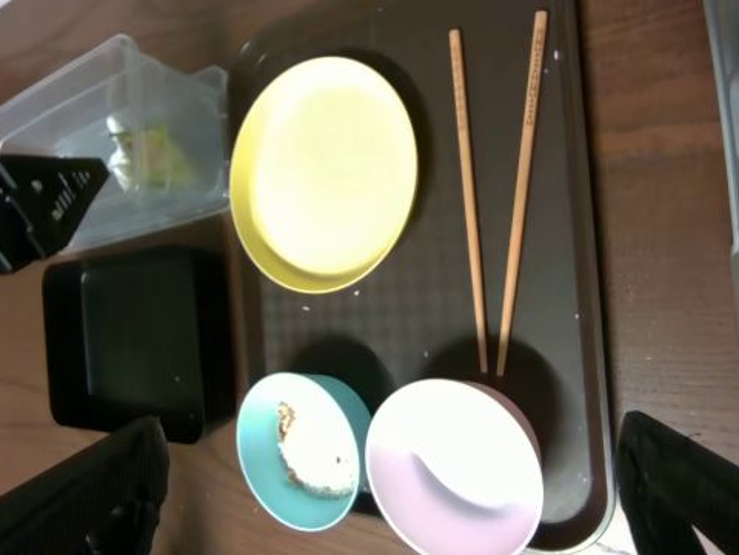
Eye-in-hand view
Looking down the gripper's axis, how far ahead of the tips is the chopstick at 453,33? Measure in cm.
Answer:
31.5 cm
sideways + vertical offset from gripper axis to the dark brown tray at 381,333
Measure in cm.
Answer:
0.3 cm left, 13.2 cm down
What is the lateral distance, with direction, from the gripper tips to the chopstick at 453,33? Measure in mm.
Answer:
48 mm right
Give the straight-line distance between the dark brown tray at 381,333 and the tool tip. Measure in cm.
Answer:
29.4 cm
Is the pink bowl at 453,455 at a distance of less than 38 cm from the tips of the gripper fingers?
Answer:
yep
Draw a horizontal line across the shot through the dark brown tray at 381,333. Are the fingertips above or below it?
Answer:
below
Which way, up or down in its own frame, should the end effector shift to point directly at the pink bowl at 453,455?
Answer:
down
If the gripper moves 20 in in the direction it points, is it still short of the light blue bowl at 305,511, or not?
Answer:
nope
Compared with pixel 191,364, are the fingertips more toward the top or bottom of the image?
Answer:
bottom
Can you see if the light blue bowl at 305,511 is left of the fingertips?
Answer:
yep
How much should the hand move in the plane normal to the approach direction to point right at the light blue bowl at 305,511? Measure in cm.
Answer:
6.3 cm left, 26.8 cm down
